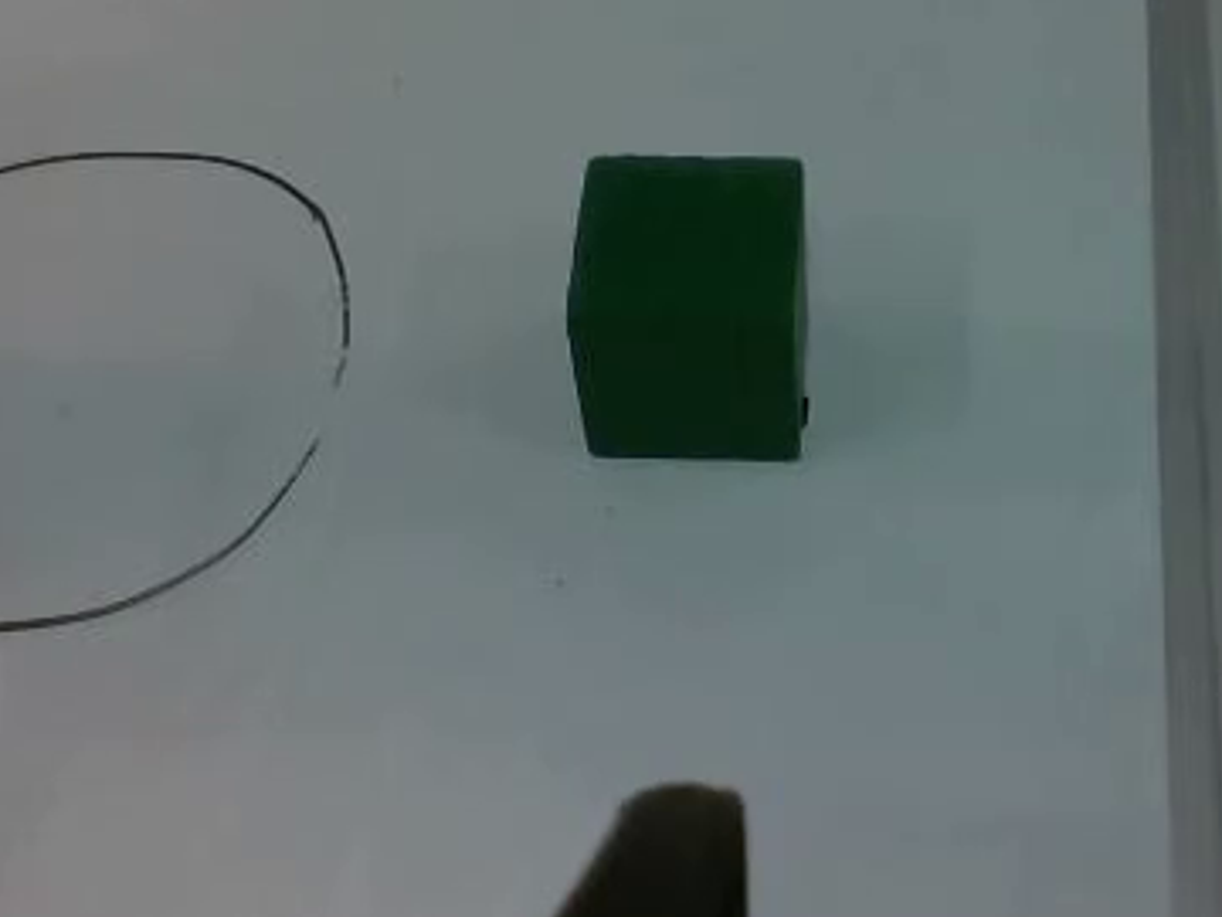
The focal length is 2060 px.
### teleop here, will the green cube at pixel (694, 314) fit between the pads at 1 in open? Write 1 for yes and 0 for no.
0

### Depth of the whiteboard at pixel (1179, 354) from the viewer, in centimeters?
About 48.5 cm from the camera.

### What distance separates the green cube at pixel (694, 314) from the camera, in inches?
I'd estimate 16.8 in.

